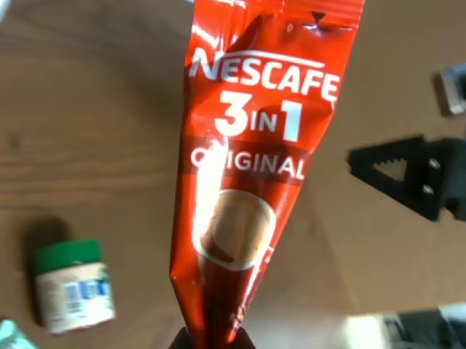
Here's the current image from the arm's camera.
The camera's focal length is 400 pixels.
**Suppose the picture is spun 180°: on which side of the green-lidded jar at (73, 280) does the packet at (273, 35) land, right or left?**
Left.

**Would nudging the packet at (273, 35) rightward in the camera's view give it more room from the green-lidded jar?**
Yes.

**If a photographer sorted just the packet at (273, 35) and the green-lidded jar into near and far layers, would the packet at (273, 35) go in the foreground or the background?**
The foreground.

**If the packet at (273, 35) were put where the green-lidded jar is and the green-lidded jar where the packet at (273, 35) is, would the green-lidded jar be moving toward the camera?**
Yes.

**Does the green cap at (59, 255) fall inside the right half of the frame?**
No.

